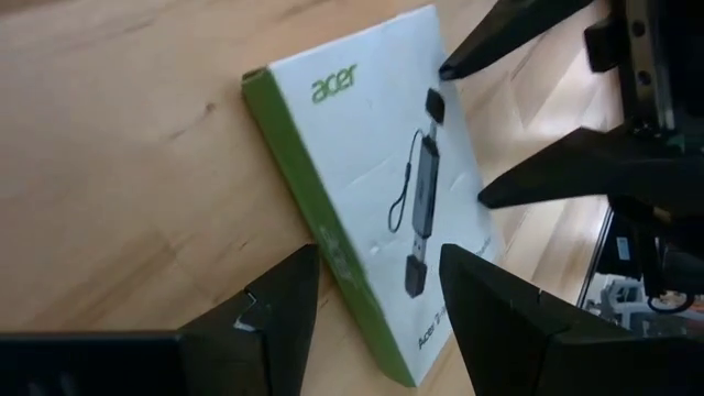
What do the fingertips have to move, sideways, up/down and forward/back, to reach the green-and-white box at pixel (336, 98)?
0.015 m left, 0.048 m up, 0.008 m forward
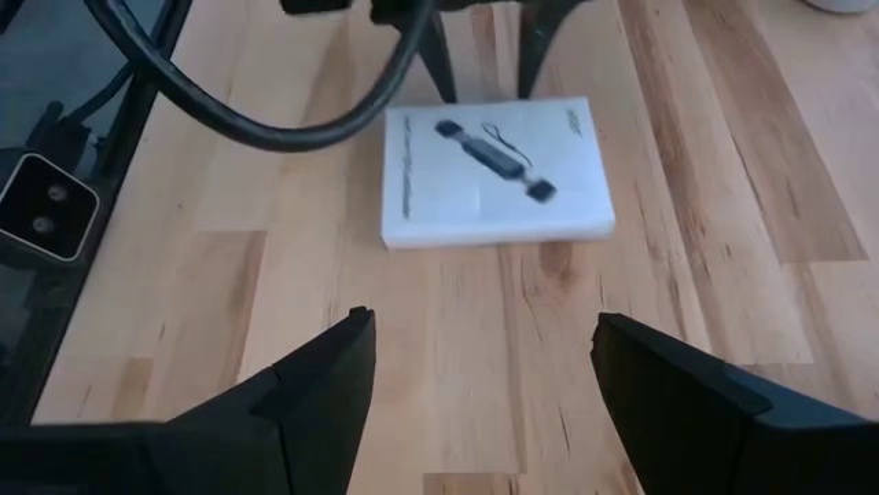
What do the fingertips have to move, sideways, up/down and forward/back, to reach the box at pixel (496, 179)?
0.015 m right, 0.009 m up, 0.132 m forward
